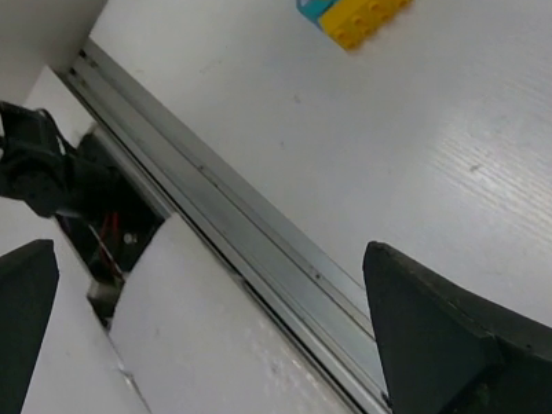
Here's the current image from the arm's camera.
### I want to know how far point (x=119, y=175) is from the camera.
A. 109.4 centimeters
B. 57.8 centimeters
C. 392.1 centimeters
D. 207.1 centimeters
B

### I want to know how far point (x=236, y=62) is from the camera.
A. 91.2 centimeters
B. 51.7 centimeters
B

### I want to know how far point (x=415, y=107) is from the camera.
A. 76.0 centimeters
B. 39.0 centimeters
B

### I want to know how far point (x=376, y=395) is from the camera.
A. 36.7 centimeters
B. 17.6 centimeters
A

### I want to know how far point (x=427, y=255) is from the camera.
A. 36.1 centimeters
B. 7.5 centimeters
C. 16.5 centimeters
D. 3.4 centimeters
A

